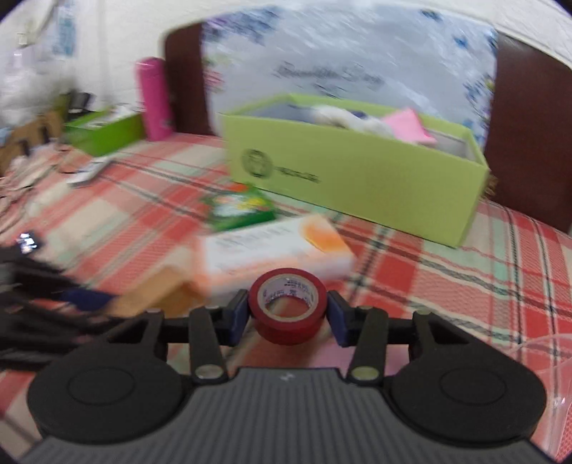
[request] After mirroring the image left-to-right, which would appear higher, the red tape roll @ (299, 284) or the pink bottle @ (157, 116)?
[reply] the pink bottle
[request] A mislabeled point sits on the pink bottle @ (157, 116) although it was supposed to mark the red tape roll @ (299, 284). Is the mistake an offset to the left or right?
[reply] left
